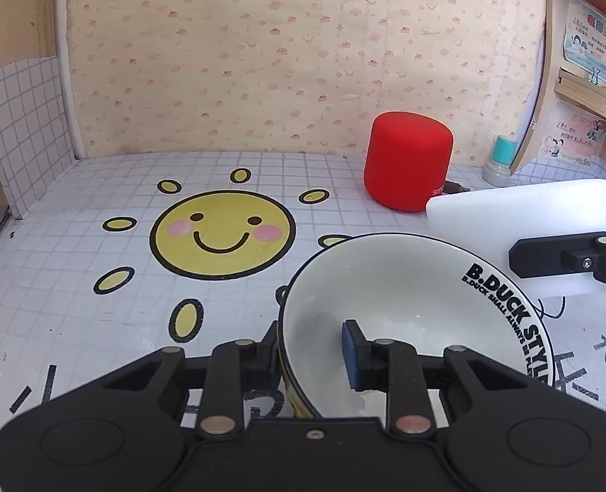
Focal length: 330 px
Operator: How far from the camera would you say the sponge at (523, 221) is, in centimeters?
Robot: Close to 13.2 centimeters.
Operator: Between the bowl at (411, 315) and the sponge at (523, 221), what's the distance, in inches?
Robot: Around 2.9 inches, point to point.
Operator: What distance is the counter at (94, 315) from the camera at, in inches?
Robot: Approximately 7.2 inches.
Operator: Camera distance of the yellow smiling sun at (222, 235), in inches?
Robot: 10.1 inches, roughly.
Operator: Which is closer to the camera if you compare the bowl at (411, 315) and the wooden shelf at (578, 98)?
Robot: The bowl sits closer.
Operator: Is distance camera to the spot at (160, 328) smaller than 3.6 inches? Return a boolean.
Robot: False
